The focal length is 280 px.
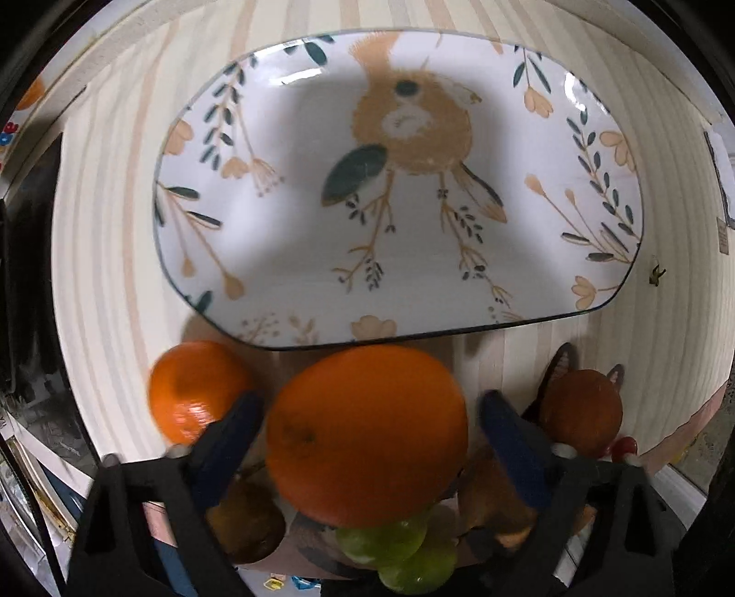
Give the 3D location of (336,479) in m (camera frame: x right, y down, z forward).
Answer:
(-0.011, 0.055, 0.080)

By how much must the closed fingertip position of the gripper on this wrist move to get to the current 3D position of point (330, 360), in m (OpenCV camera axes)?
(-0.014, -0.017, -0.029)

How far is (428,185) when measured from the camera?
0.410 feet

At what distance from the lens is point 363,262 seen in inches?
5.11

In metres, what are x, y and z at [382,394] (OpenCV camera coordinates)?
(0.004, 0.027, 0.089)

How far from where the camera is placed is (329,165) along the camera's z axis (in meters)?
0.123

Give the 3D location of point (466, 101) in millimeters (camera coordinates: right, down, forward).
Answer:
(53, -114, 115)

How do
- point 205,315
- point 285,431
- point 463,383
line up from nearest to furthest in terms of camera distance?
point 285,431, point 205,315, point 463,383

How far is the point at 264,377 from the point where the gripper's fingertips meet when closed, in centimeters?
6.0

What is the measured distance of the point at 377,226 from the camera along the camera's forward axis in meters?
0.128

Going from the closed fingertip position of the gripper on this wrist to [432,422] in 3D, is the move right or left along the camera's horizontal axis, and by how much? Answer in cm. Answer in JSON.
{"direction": "right", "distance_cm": 2.1}

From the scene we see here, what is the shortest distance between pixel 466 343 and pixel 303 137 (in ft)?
0.450

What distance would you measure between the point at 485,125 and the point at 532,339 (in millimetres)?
123

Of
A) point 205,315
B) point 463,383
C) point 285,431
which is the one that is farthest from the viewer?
point 463,383

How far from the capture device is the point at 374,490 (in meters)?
0.080

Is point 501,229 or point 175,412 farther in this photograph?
point 501,229

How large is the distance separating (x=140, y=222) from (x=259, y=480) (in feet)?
0.627

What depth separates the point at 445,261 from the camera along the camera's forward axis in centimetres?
12.9

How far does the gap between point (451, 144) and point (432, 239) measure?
5.3 cm

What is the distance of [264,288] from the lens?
4.98 inches

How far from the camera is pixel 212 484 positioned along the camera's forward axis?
6.3 cm

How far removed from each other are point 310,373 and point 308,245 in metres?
0.062

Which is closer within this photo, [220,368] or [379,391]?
[379,391]

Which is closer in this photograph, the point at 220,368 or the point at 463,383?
the point at 220,368

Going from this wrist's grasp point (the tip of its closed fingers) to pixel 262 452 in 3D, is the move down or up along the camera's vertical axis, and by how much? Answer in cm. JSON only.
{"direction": "down", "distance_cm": 5.5}

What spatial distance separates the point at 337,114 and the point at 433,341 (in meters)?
0.129

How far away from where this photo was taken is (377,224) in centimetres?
12.8
